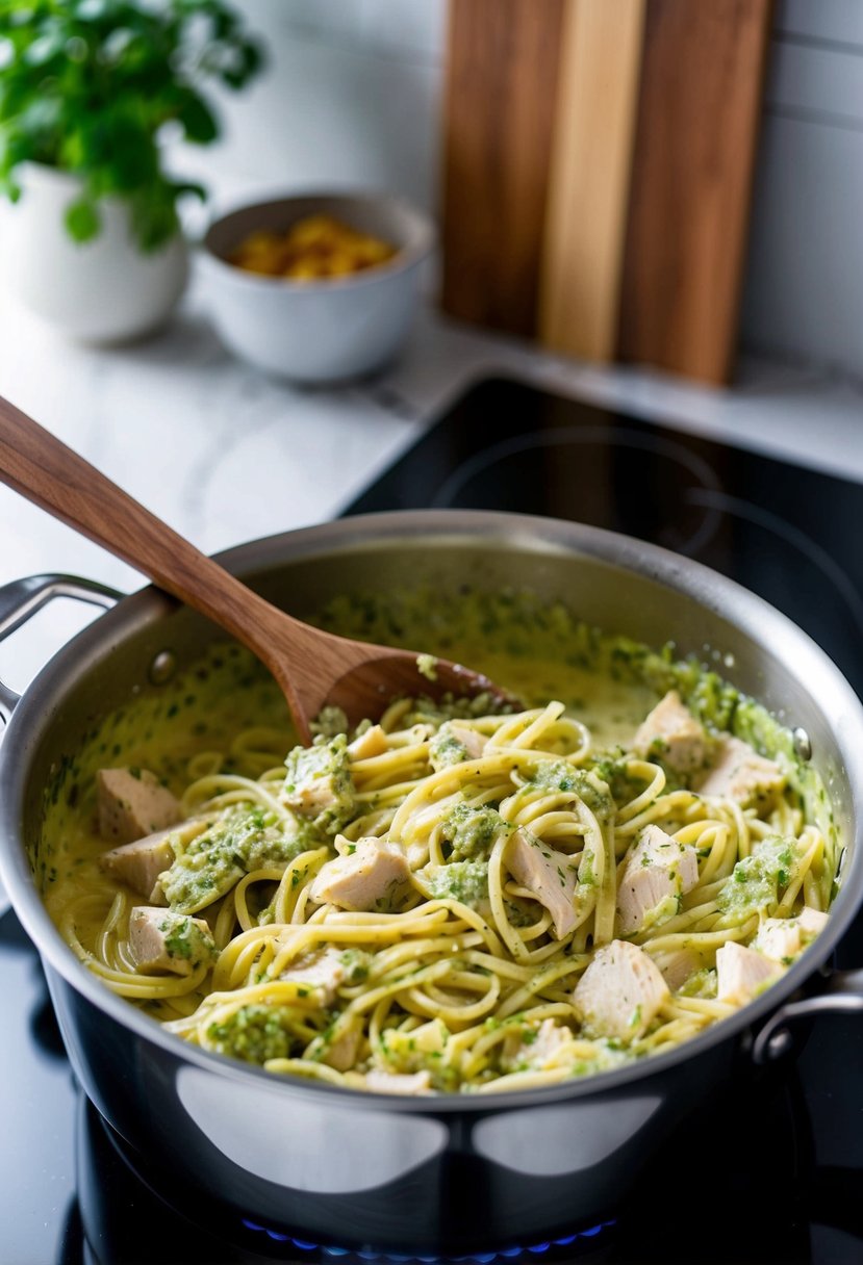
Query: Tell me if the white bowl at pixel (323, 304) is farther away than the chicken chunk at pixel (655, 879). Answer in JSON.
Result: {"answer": true}
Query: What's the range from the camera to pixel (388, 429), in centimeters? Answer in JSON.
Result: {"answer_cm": 112.2}
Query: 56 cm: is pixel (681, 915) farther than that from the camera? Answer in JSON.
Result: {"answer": true}
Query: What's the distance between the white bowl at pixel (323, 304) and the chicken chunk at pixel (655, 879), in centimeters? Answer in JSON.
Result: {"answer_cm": 40.5}
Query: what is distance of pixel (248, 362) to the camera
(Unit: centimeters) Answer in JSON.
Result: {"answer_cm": 114.6}
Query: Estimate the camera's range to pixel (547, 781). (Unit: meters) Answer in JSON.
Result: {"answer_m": 0.839}
